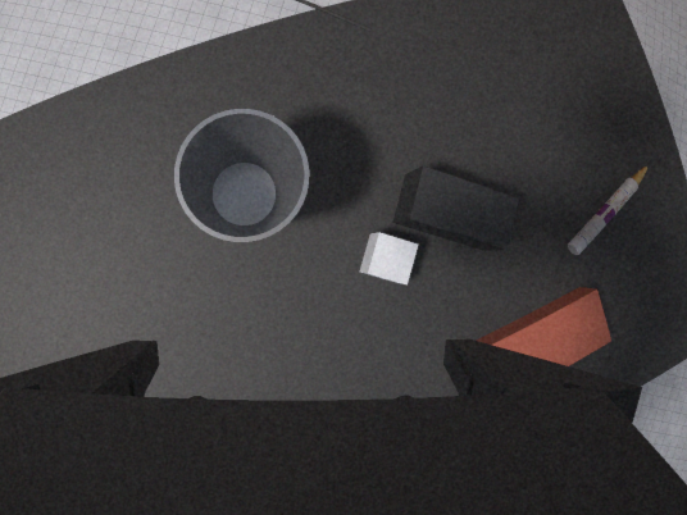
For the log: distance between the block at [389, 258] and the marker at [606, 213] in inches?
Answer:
Around 8.5in
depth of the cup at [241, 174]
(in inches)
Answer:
Around 16.6in
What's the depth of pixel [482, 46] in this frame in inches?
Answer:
Around 18.0in
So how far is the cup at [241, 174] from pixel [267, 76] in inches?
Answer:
Around 3.3in
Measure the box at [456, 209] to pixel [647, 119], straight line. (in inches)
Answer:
Around 10.3in
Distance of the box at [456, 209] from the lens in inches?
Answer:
Around 15.8in
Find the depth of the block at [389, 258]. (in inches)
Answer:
Around 16.2in
